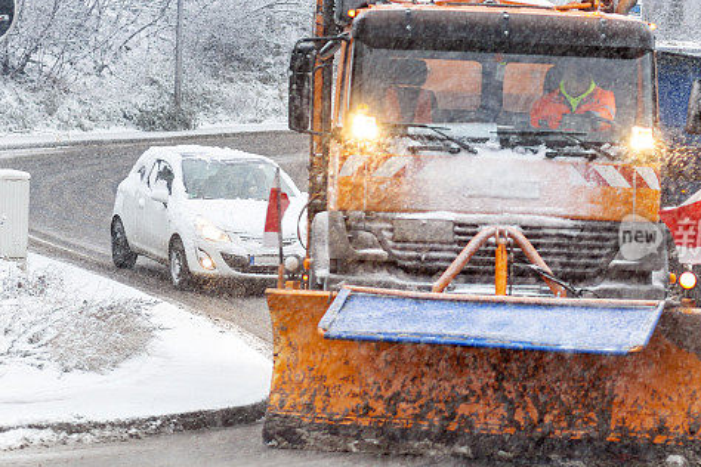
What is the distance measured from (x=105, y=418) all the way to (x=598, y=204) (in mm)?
3283

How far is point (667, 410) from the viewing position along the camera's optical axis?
15723 millimetres

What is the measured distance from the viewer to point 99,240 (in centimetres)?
4157

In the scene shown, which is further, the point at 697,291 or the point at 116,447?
the point at 697,291

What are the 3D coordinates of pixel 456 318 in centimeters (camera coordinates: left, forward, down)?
(-54, 1529, 44)

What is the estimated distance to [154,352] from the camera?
21.7m

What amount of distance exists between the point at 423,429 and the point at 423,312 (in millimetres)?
888

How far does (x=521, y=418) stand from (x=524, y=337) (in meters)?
1.21

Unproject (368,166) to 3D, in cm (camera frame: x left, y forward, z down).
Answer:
(-11, 1794, -40)

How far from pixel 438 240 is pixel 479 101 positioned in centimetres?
124

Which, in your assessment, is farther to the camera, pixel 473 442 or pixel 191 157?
pixel 191 157

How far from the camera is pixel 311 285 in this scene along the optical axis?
18.8m

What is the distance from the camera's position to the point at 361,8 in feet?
65.7

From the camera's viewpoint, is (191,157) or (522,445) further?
(191,157)

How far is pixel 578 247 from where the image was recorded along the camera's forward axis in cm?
1783

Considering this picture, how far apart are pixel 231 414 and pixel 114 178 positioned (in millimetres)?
41506

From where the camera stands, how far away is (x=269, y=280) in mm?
31751

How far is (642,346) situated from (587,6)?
7.20m

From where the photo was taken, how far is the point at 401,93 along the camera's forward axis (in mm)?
18626

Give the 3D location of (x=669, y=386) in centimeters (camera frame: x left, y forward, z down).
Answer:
(-168, 1574, 81)

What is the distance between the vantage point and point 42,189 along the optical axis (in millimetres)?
53759
